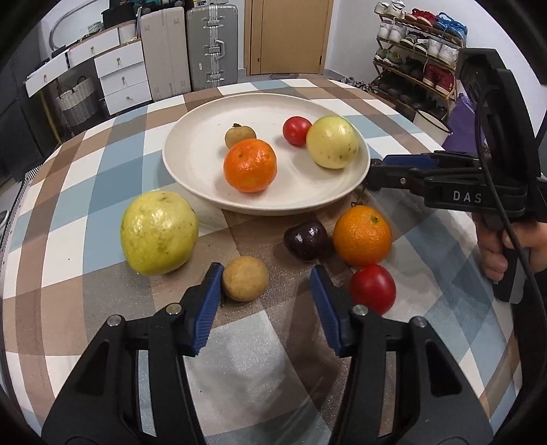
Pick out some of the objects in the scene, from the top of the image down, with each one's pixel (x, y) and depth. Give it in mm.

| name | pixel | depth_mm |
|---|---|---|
| white drawer cabinet | [133, 75] | 963 |
| white drawer cabinet | [131, 96] | 1078 |
| red cherry tomato | [295, 129] | 193 |
| white bucket | [439, 131] | 776 |
| yellow-green round fruit | [238, 133] | 178 |
| yellow-green round fruit | [332, 141] | 158 |
| white plate | [194, 150] | 200 |
| yellow-green round fruit | [159, 230] | 98 |
| yellow-green round fruit | [244, 278] | 103 |
| red cherry tomato | [373, 287] | 99 |

